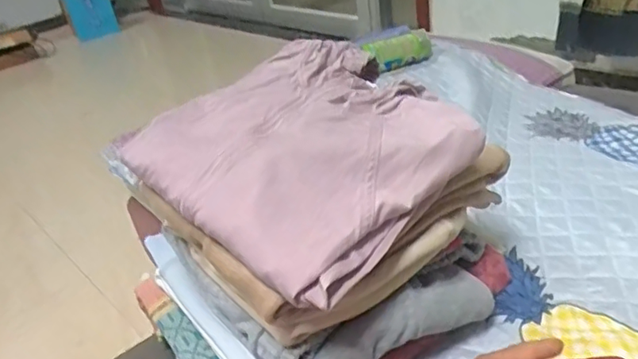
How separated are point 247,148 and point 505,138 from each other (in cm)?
58.0

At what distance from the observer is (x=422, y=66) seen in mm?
1330

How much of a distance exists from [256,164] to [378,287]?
0.158 m

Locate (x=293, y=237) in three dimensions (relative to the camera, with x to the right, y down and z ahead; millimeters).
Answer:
(-21, 47, 453)

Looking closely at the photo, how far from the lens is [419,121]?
0.519m

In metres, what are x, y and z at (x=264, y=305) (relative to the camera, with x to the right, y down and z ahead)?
(-0.043, 0.099, 0.437)

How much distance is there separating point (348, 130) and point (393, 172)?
65mm

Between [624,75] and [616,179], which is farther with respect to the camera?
[624,75]

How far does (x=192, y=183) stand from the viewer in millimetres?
522

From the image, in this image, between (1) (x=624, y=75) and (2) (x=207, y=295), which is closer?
(2) (x=207, y=295)

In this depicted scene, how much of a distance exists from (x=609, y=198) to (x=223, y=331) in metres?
0.555

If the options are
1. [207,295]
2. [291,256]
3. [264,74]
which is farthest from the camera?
[264,74]

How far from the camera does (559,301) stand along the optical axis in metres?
0.618

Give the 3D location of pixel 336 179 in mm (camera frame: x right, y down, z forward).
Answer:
(15, 0, 482)

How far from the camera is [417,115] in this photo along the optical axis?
529mm

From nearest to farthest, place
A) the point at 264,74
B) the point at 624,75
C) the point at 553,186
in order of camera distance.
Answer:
the point at 264,74, the point at 553,186, the point at 624,75

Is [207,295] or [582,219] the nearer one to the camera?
[207,295]

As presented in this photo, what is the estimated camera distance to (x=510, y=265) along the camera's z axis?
0.673 metres

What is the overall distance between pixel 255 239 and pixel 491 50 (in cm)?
111.3

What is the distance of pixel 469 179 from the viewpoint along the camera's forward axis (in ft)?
1.811

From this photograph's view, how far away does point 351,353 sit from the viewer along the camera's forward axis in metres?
0.495

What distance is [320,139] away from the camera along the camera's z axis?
0.516m

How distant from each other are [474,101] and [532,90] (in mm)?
157
